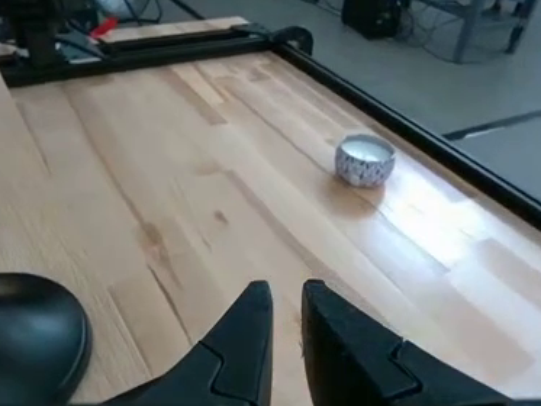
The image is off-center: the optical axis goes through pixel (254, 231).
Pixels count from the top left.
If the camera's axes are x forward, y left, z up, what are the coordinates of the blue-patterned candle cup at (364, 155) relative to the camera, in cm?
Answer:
(49.2, -11.8, 7.4)
